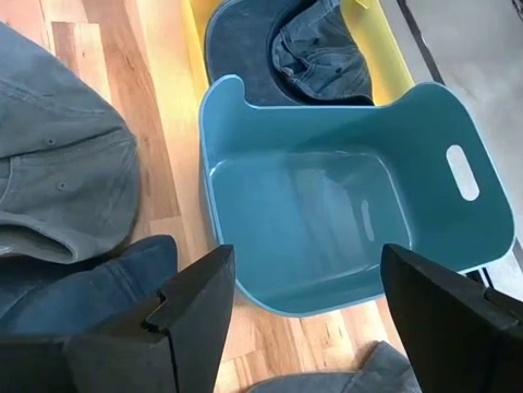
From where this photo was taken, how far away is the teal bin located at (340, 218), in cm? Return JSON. {"estimate_cm": 39.2}
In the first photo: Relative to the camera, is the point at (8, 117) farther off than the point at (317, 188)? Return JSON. {"estimate": false}
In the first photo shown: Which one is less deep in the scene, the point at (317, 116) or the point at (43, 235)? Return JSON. {"estimate": "point at (43, 235)"}
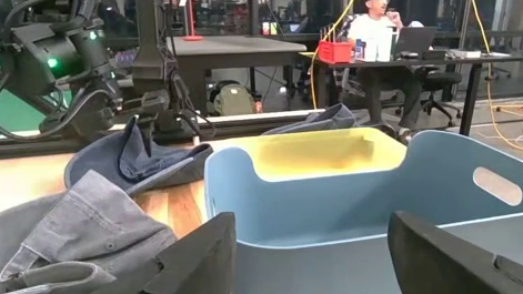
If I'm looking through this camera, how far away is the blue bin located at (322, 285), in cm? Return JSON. {"estimate_cm": 21.4}
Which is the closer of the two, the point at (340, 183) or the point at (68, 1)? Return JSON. {"estimate": "point at (340, 183)"}
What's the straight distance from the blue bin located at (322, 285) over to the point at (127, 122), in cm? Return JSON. {"estimate_cm": 45.6}
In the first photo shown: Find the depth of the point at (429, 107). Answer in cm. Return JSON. {"estimate_cm": 35.6}
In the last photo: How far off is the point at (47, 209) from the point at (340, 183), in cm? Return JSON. {"estimate_cm": 32.3}
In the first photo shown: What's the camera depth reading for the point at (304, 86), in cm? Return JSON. {"estimate_cm": 40.0}
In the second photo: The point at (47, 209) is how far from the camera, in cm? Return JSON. {"estimate_cm": 40.2}
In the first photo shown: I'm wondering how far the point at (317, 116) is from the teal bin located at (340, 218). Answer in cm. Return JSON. {"estimate_cm": 11.7}
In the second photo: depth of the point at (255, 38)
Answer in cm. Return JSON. {"estimate_cm": 157.3}
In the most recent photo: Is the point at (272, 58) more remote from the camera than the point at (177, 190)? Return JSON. {"estimate": true}
